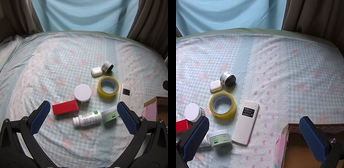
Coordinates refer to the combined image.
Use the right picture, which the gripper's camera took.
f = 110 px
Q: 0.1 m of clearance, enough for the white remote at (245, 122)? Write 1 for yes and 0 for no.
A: 1
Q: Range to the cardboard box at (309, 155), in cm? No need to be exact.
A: 27 cm.
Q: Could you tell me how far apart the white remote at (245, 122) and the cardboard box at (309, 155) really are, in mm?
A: 260 mm or so.
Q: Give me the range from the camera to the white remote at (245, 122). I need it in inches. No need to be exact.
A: Estimated at 14 in.
